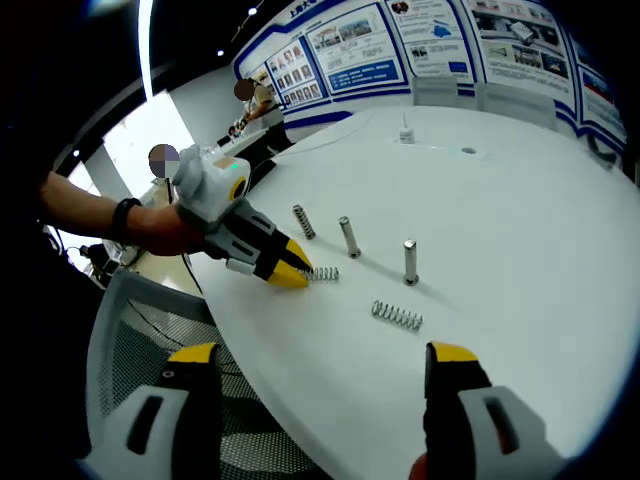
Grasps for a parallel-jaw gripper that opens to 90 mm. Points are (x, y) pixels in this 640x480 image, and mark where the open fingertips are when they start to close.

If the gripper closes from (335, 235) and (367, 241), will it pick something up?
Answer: Yes

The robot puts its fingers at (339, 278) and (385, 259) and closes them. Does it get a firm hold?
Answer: No

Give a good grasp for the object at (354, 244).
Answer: [[339, 230], [361, 249]]

